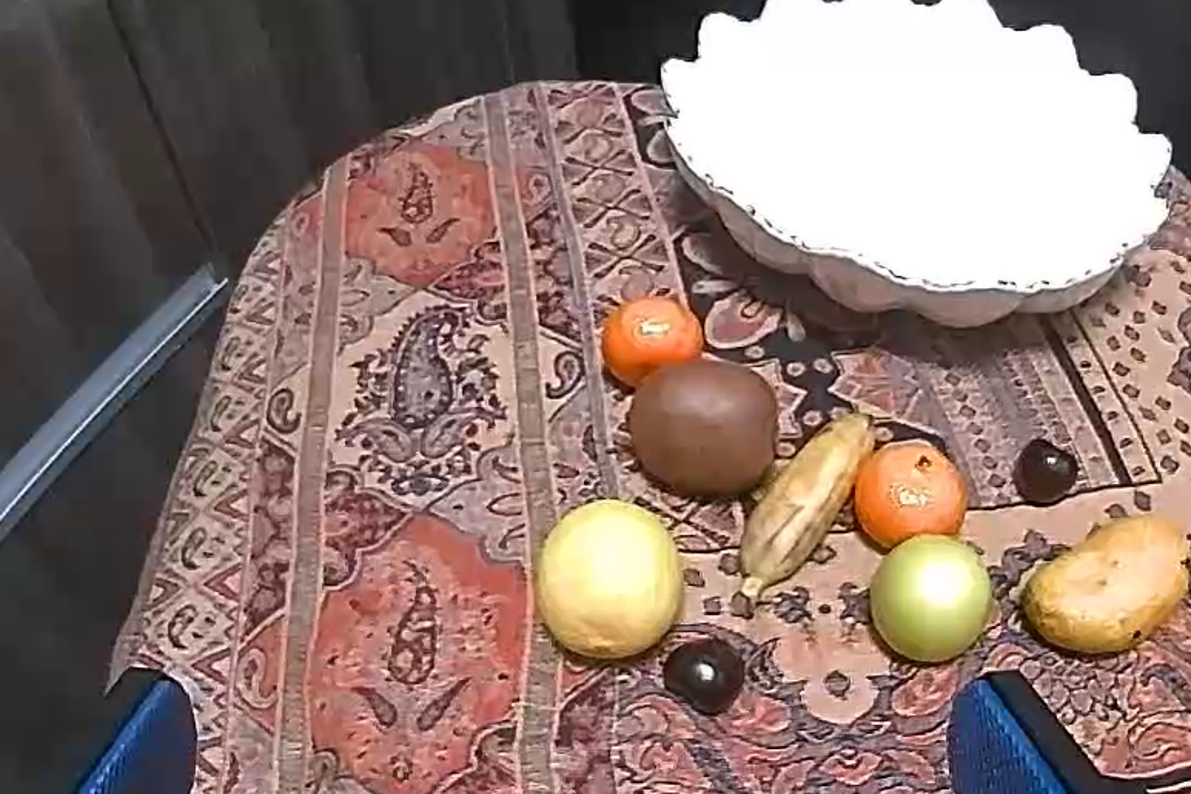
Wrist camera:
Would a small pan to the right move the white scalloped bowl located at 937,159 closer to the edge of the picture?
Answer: no
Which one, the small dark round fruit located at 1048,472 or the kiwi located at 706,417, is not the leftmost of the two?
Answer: the small dark round fruit
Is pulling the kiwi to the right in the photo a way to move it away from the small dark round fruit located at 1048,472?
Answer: no
